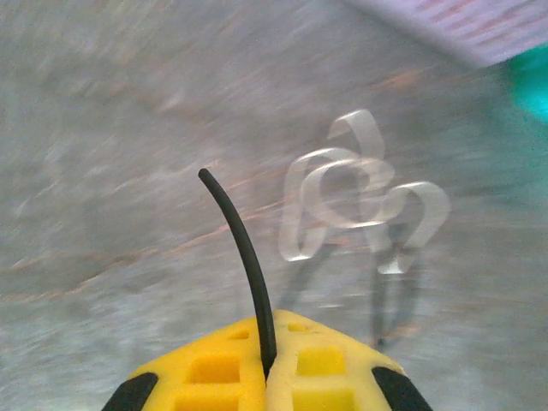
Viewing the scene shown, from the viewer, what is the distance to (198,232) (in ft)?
0.560

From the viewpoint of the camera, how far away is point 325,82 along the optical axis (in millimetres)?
209

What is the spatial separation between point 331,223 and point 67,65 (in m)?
0.158

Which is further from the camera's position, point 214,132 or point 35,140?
point 214,132

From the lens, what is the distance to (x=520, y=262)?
0.264 meters

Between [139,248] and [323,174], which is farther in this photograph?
[323,174]

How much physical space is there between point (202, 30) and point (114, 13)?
44 millimetres

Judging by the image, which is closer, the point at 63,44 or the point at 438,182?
the point at 63,44

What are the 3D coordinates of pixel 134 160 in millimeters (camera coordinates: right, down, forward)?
(-65, -22, 162)

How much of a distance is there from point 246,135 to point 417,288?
0.149 metres

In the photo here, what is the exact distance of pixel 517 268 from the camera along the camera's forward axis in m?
0.262

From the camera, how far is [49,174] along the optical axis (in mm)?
148

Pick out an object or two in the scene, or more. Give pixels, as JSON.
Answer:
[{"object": "black cable", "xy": [243, 248]}]

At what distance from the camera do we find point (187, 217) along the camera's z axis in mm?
169

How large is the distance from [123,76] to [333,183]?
5.02 inches

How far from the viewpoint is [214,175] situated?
177mm

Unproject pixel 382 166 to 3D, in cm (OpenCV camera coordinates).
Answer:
(7.4, -2.6, 22.0)

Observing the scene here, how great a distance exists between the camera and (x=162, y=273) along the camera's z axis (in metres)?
0.162
